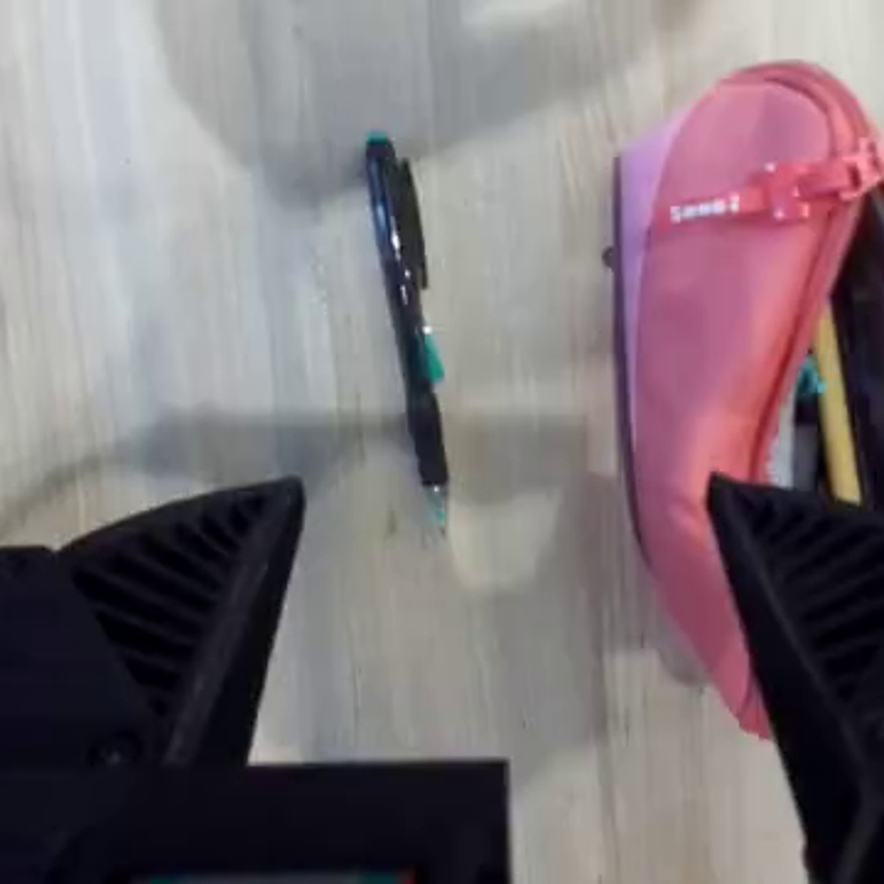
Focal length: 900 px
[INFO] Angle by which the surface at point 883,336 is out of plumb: 7°
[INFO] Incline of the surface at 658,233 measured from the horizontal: 74°
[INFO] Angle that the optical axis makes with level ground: 82°
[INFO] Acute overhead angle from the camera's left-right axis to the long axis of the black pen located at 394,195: 81°
